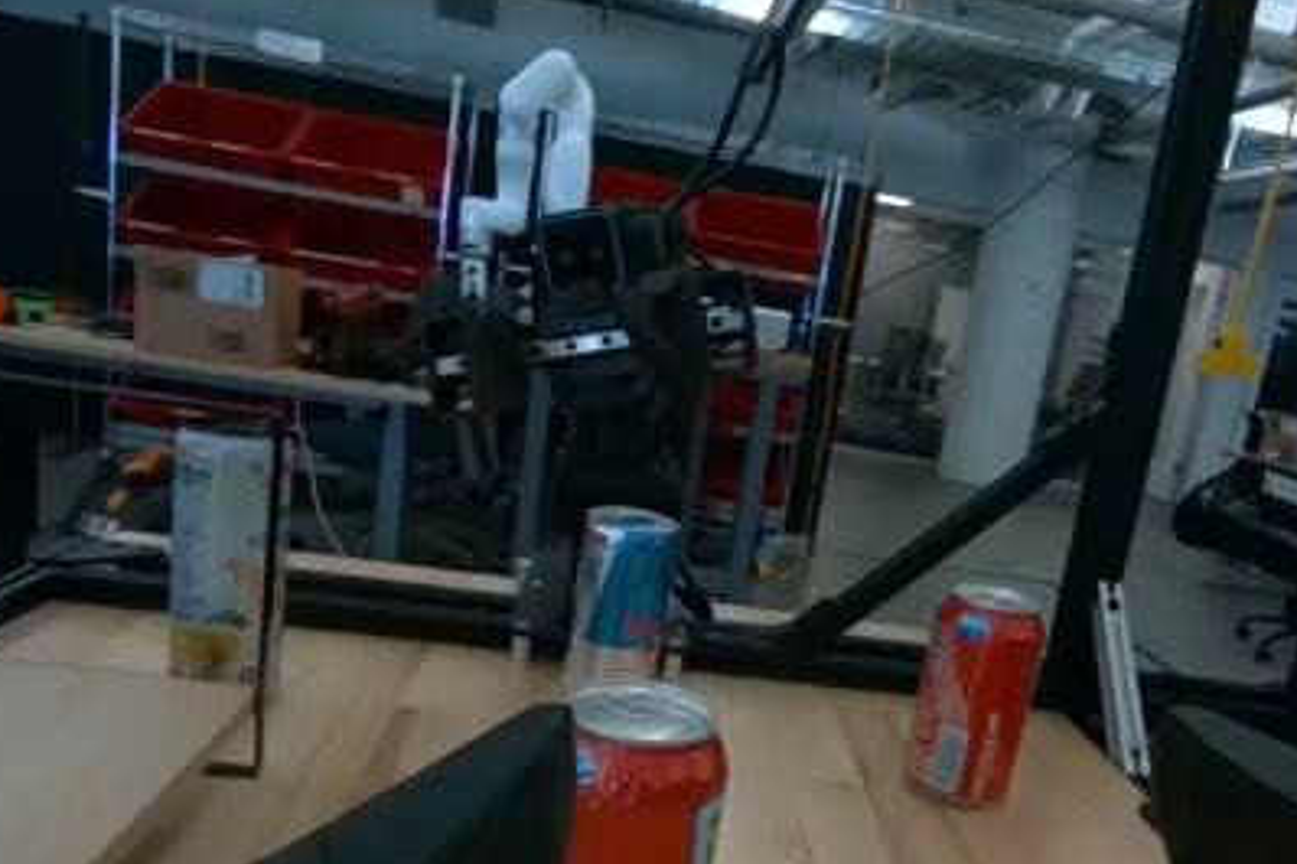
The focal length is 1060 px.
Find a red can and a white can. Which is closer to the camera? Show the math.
Red can: at (969, 699), depth ≈ 60.6 cm
White can: at (223, 630), depth ≈ 54.9 cm
Comparison: 54.9 < 60.6
Closer: white can
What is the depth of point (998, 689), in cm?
60.3
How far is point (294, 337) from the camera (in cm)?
302.6
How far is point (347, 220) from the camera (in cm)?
348.9
